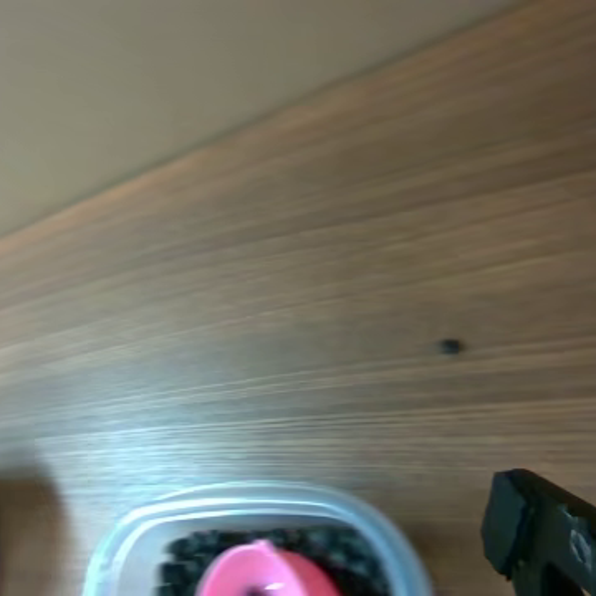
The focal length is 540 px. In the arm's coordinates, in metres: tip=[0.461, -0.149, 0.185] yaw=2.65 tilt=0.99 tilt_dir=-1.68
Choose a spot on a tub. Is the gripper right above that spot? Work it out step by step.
Tub: at (151, 525)
Where the gripper would land: (453, 537)
Error right in the image ≈ -0.131 m
Error up in the image ≈ 0.005 m
Image right, in the arm's axes = (cos(yaw), sin(yaw)) = (cos(2.65), sin(2.65)) = (-0.882, 0.472)
Image up, in the arm's axes = (-sin(yaw), cos(yaw)) = (-0.472, -0.882)
Move = error right × image right + error up × image up = -0.131 × (-0.882, 0.472) + 0.005 × (-0.472, -0.882) = (0.113, -0.066) m
Target = tip + move = (0.461, -0.149) + (0.113, -0.066) = (0.574, -0.215) m
Distance to move = √(0.113² + (-0.066)²) = 0.131 m
Lined up (within 0.02 m)? 0.131 ≥ 0.02, so no
